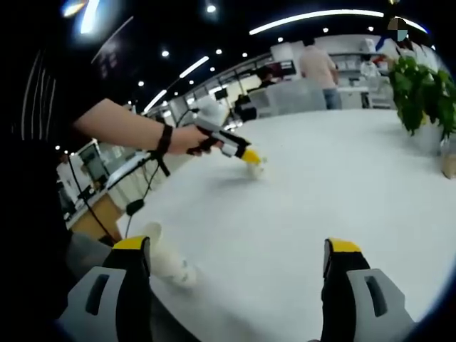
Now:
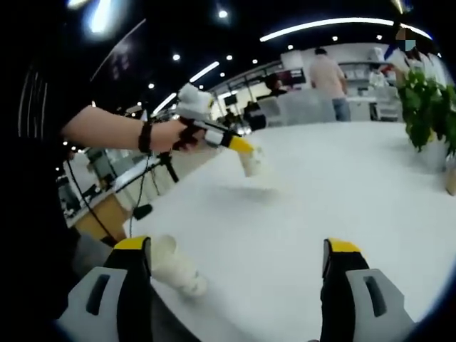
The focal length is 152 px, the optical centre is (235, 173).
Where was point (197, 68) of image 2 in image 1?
[187, 64]
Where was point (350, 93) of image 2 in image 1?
[341, 83]
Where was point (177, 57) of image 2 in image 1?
[166, 53]
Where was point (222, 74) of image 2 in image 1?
[212, 68]
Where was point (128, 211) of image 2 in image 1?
[122, 210]
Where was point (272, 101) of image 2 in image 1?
[262, 92]
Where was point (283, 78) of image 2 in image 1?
[273, 70]
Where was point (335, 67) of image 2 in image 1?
[325, 58]
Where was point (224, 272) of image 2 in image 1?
[217, 262]
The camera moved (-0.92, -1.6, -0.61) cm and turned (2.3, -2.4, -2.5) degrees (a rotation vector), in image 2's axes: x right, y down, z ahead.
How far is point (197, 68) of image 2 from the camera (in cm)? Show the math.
Same point in image 1: (187, 64)
Lens distortion: too large to triangulate
Depth ≈ 369.5 cm
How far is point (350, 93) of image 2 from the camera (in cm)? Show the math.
Same point in image 1: (341, 83)
Lens distortion: too large to triangulate
Depth ≈ 295.2 cm
